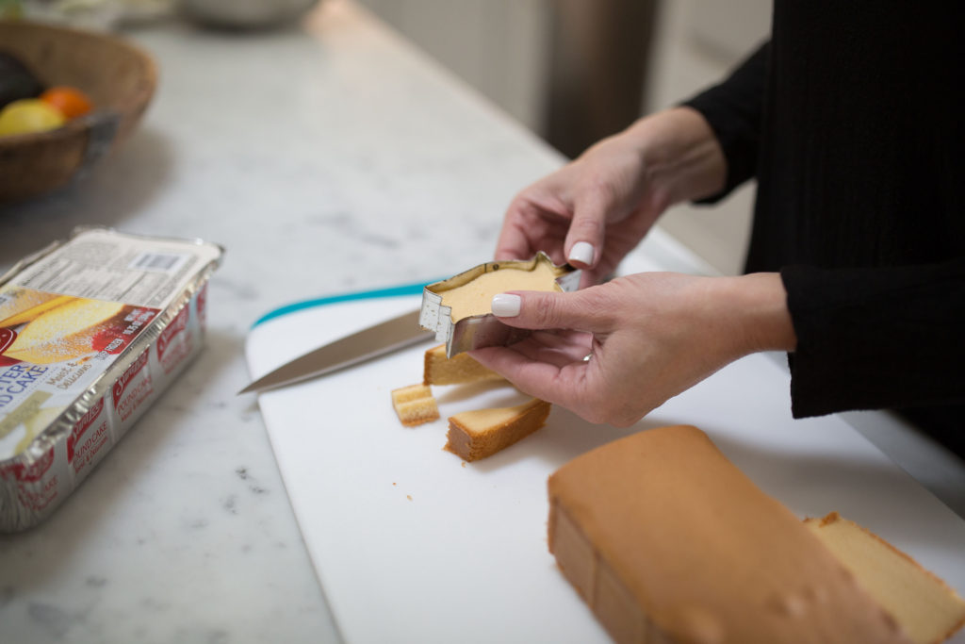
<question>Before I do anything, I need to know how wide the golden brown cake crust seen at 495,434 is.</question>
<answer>About 2.3 cm.</answer>
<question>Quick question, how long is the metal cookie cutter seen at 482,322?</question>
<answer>About 9.0 cm.</answer>
